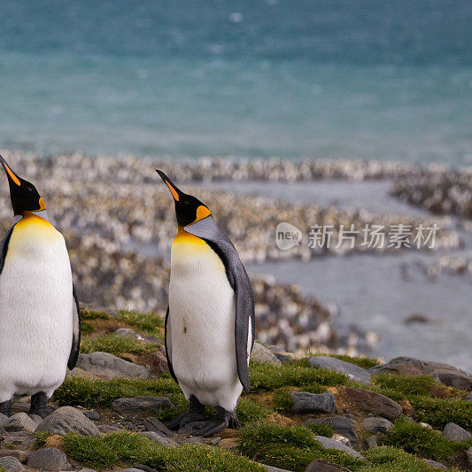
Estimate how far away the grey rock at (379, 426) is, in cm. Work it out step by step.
Endpoints: (361, 423), (392, 427)
Real span ≈ 25.0 cm
Span in pixels = √((392 - 361)² + (427 - 423)²) = 31 px
Focal length ≈ 1450 px
Distance from the camera = focal length × real span / span in pixels = 1450 × 25.0 / 31 = 1169.4 cm
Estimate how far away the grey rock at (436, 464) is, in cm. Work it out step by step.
Endpoints: (422, 459), (446, 467)
Real span ≈ 18.0 cm
Span in pixels = √((446 - 422)² + (467 - 459)²) = 25 px
Distance from the camera = focal length × real span / span in pixels = 1450 × 18.0 / 25 = 1044.0 cm
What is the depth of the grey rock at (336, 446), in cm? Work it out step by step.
Endpoints: (313, 438), (360, 453)
Real span ≈ 33.3 cm
Span in pixels = √((360 - 313)² + (453 - 438)²) = 49 px
Distance from the camera = focal length × real span / span in pixels = 1450 × 33.3 / 49 = 985.4 cm
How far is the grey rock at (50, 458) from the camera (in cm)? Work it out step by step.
Endpoints: (26, 461), (68, 462)
Real span ≈ 24.4 cm
Span in pixels = √((68 - 26)² + (462 - 461)²) = 42 px
Distance from the camera = focal length × real span / span in pixels = 1450 × 24.4 / 42 = 842.4 cm
